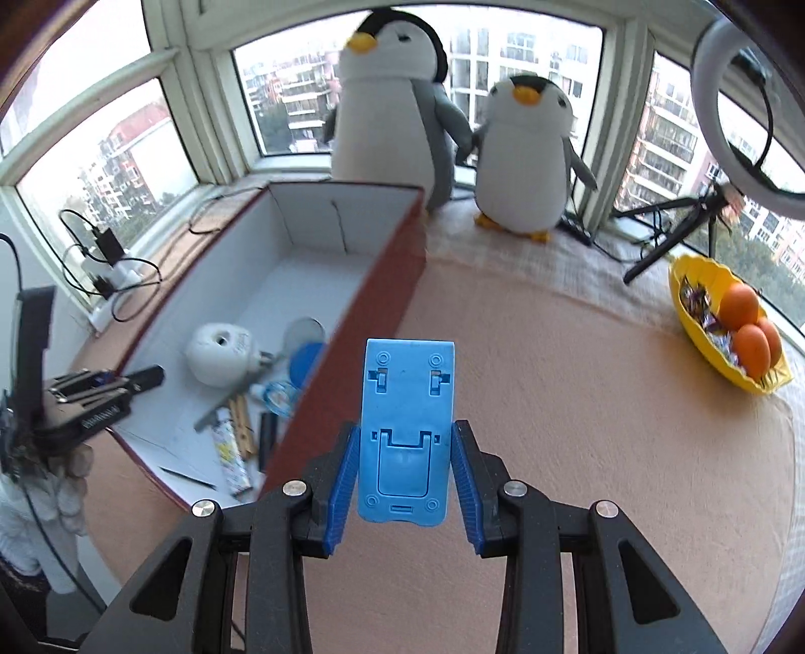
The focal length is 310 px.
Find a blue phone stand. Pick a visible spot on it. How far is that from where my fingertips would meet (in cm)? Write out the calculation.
Where the fingertips would meet: pixel (406, 435), depth: about 12.9 cm
Blue phone stand: pixel (408, 428), depth: about 11.0 cm
Ahead = object depth - fingertip depth = 11.0 - 12.9 = -1.9 cm
Right of the fingertips: about 0.0 cm
Down from the fingertips: about -0.8 cm
Distance = sqrt(ahead^2 + right^2 + down^2) = sqrt((-1.9)^2 + 0.0^2 + (-0.8)^2) = 2.1 cm
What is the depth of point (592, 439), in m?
0.230
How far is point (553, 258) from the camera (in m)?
0.351
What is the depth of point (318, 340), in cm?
28.4
